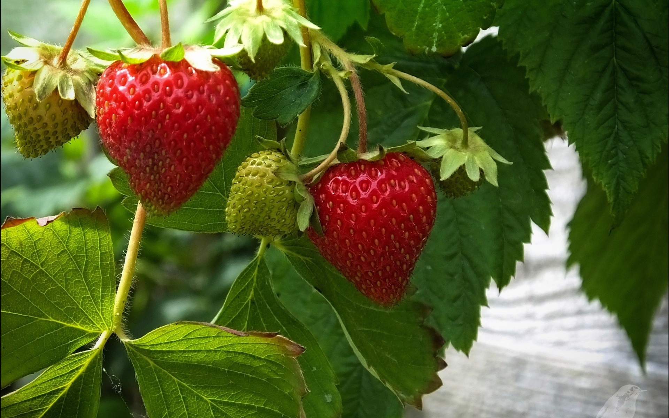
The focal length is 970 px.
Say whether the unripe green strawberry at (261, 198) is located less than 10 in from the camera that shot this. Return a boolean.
true

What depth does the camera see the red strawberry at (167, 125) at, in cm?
roughly 21 cm

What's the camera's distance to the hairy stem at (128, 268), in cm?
roughly 24 cm

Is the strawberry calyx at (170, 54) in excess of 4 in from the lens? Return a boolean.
true

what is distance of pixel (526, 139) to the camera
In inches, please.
roughly 12 in

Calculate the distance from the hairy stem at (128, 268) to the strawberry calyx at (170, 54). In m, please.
roughly 0.06 m

